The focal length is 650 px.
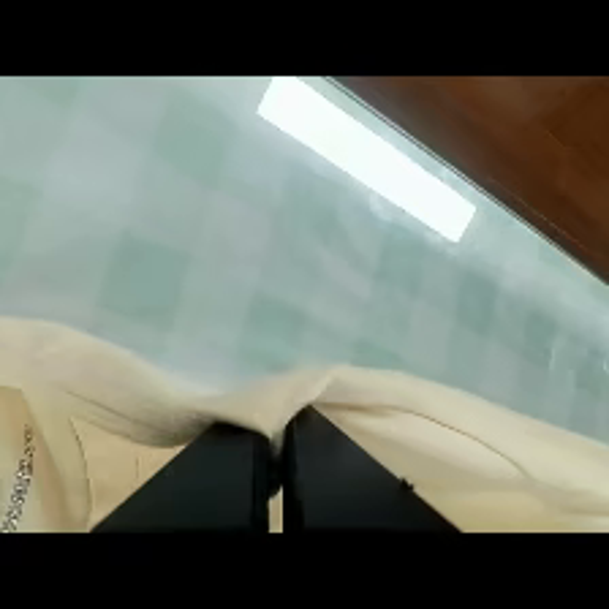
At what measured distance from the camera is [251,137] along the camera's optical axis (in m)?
0.361

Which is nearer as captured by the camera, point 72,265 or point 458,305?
point 72,265

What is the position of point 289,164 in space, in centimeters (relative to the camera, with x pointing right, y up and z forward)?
(0.3, 8.6, 37.5)

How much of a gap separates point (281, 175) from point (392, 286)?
101 mm

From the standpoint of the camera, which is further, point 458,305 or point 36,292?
point 458,305

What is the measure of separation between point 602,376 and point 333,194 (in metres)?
0.316

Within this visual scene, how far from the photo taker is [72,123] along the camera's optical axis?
0.304 metres

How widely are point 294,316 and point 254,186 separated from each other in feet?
0.250

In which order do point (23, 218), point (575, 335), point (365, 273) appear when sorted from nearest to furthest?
point (23, 218)
point (365, 273)
point (575, 335)

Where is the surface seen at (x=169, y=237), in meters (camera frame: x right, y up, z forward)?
(-0.057, 0.039, 0.328)

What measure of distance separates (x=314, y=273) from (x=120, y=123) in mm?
133

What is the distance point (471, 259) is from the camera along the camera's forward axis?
0.463 metres

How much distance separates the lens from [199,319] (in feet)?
1.100

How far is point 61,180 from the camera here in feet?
0.981

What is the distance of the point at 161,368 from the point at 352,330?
126 mm

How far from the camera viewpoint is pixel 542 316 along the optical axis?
1.669 feet

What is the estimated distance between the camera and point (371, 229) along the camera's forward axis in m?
0.408

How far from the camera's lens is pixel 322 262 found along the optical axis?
0.384 meters

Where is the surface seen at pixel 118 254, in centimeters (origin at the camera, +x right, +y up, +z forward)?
(-7.9, 2.9, 31.2)

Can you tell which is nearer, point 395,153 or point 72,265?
point 72,265

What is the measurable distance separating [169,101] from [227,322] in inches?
4.58

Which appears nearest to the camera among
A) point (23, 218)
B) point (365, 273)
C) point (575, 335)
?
point (23, 218)

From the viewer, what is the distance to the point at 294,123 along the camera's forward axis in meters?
0.378
